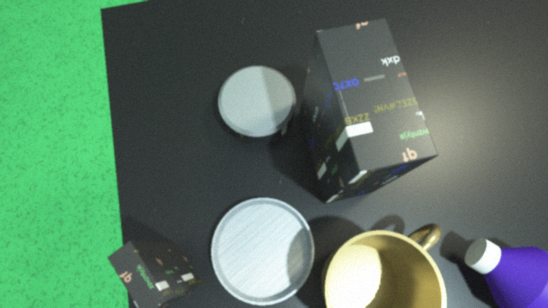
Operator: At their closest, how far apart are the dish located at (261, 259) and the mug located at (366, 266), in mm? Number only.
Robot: 11
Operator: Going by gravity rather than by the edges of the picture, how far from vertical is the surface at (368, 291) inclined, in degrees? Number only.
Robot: 90
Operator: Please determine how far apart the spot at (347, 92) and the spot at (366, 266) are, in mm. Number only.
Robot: 196
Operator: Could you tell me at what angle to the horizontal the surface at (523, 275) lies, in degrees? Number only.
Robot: 37
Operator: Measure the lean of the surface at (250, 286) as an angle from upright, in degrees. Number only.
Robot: 90
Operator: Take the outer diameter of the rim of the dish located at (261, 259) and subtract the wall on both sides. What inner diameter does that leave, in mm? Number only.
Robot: 99
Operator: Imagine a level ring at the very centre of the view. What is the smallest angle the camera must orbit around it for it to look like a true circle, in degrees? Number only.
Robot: 16
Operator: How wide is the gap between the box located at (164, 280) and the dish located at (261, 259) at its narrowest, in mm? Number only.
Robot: 19
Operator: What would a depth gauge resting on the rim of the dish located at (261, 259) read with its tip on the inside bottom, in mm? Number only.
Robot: 13
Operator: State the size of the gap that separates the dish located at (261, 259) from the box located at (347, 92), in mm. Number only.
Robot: 30
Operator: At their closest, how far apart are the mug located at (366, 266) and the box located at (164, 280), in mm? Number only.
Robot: 113
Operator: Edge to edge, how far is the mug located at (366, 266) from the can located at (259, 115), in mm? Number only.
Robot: 131
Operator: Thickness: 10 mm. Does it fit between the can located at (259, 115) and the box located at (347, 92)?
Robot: no
